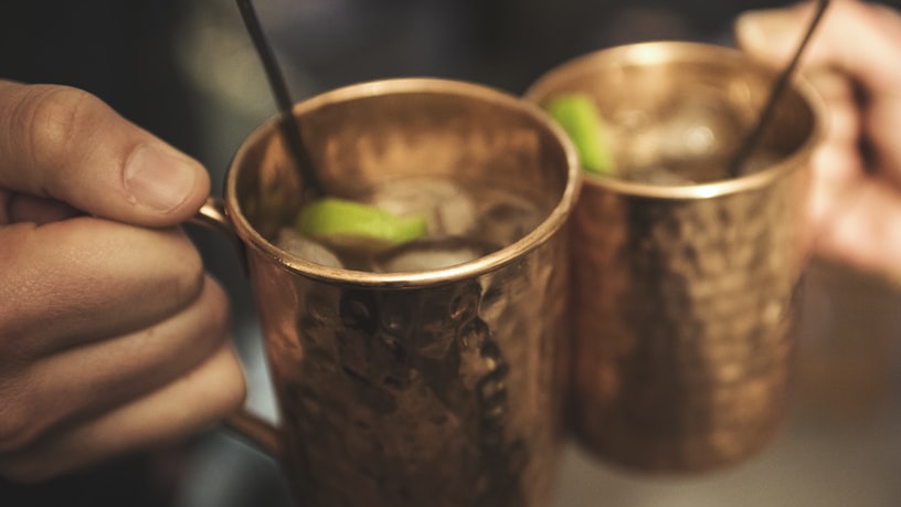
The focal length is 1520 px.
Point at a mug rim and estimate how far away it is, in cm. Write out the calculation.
Pixel: (419, 275)
Opposite edges: (223, 196), (578, 172)
Apparent size = √((578 − 223)² + (196 − 172)²) = 356 px
Real size ≈ 8.6 cm
Depth = focal length × real size ÷ apparent size = 1520 × 8.6 ÷ 356 = 36.7 cm
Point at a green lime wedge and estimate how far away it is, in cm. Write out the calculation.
Pixel: (357, 221)
Opposite edges: (298, 215), (425, 228)
Apparent size = √((425 − 298)² + (228 − 215)²) = 128 px
Real size ≈ 3.3 cm
Depth = focal length × real size ÷ apparent size = 1520 × 3.3 ÷ 128 = 39.2 cm
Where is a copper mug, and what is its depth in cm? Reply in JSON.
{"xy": [412, 344], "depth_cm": 35.9}
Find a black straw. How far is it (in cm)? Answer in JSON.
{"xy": [275, 82], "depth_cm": 39.2}
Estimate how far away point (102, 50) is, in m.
0.576
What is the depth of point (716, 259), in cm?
40.4
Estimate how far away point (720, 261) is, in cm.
40.5
